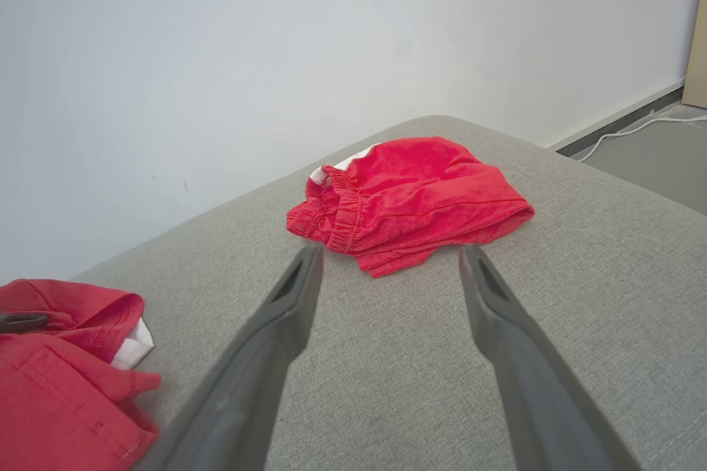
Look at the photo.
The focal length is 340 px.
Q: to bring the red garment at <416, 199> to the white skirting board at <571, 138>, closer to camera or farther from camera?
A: farther
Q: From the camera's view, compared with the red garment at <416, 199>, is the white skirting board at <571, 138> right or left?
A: right
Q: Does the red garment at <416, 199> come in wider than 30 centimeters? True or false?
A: False
